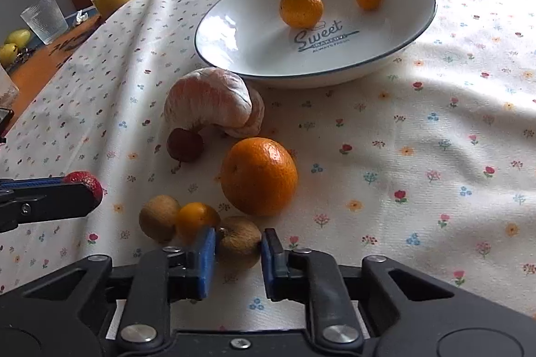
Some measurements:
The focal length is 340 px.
> After rotating this photo by 360 degrees, is the small orange fruit seen at 257,169 to the right or left of the brown fruit seen at 157,217?
right
> In a left-to-right mirrored copy of this picture, which half holds the brown fruit seen at 157,217: right or left?
right
